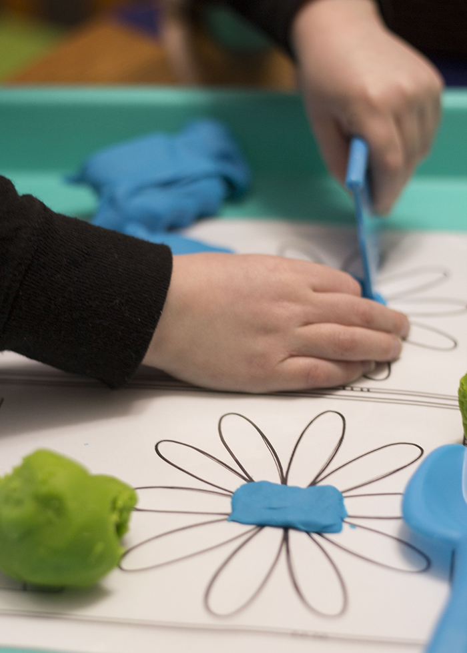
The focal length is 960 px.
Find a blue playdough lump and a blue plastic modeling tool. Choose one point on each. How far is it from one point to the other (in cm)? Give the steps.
Blue playdough lump: pixel (289, 507), depth ≈ 38.4 cm
Blue plastic modeling tool: pixel (364, 216), depth ≈ 48.5 cm
Gap across the image ≈ 13.6 cm
Depth gap = 48.5 - 38.4 = 10.1 cm
Total distance = √(gap across the image² + depth gap²) = √(13.6² + 10.1²) = 16.9 cm
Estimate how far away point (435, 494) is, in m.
0.38
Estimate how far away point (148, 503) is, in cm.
39.3
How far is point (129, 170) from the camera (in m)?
0.54
